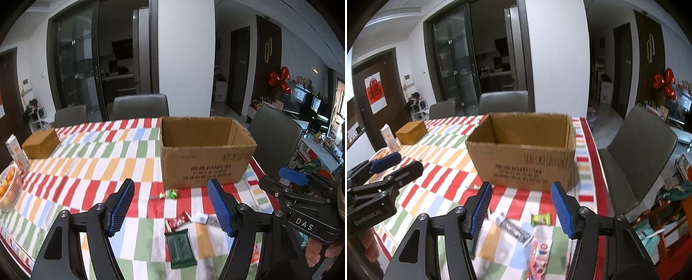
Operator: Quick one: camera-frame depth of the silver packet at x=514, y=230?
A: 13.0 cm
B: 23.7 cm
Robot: B
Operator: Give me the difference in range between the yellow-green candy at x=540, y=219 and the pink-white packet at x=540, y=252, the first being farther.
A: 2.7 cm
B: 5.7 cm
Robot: B
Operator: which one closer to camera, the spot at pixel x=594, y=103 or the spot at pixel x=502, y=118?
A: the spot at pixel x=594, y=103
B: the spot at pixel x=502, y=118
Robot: B
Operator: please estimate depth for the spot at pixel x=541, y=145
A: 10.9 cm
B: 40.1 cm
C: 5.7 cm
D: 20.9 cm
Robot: B
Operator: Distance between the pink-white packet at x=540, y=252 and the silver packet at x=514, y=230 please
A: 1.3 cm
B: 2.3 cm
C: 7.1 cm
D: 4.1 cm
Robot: C
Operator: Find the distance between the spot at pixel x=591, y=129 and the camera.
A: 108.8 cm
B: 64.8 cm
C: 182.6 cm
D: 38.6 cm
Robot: C
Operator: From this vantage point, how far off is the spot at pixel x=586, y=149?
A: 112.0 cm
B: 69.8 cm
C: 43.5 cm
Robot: C
